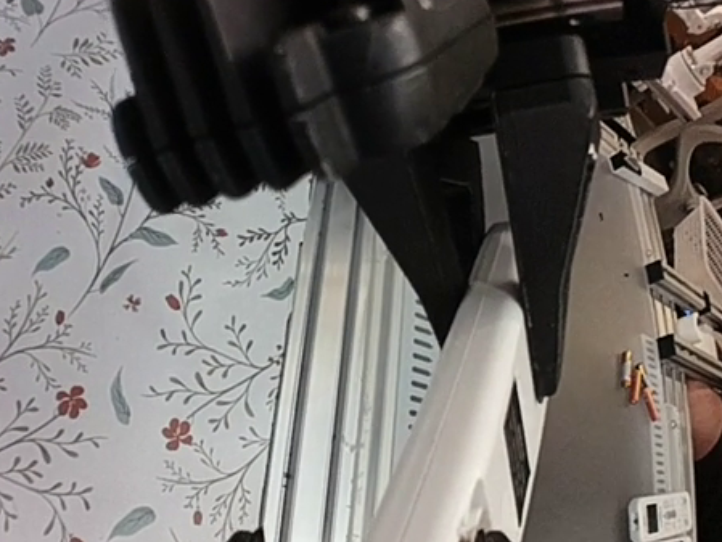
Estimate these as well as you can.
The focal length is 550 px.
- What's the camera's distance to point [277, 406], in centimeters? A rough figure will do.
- Depth: 33cm.
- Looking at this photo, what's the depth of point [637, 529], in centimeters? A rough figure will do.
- Approximately 46cm.
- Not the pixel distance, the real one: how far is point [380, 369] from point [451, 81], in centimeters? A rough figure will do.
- Looks like 34cm.
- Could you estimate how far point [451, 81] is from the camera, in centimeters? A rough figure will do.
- That's 5cm.
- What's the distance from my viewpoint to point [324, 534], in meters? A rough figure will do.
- About 0.31m from the camera.
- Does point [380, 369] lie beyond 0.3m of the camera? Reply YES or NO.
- YES
